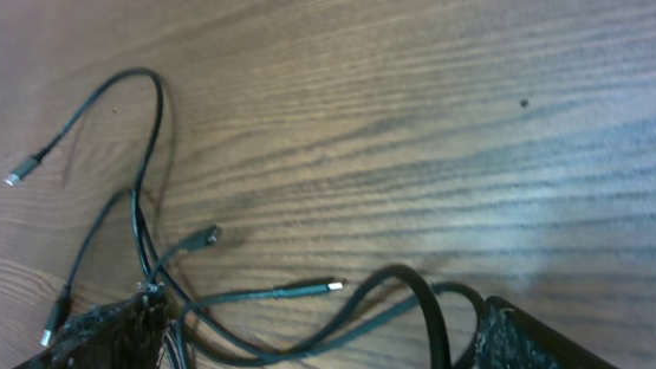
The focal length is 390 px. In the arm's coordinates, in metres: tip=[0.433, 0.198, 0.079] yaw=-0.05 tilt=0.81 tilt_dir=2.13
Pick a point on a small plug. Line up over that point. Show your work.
Small plug: pixel (60, 310)
Spot straight below the gripper: (430, 289)
Gap right in the picture ≈ -0.319 m
Gap up in the picture ≈ -0.035 m
Picture right, in the arm's axes = (cos(yaw), sin(yaw)) = (cos(-0.05), sin(-0.05)) = (0.999, -0.050)
Picture up, in the arm's axes = (-sin(yaw), cos(yaw)) = (0.050, 0.999)
Move = gap right * picture right + gap up * picture up = -0.319 * (0.999, -0.050) + (-0.035) * (0.050, 0.999) = (-0.320, -0.019) m
New position = tip + move = (0.433, 0.198) + (-0.320, -0.019) = (0.113, 0.179) m
Length of the move = sqrt((-0.320)^2 + (-0.019)^2) = 0.321 m
Lined up already (within 0.02 m)? 0.321 >= 0.02, so no
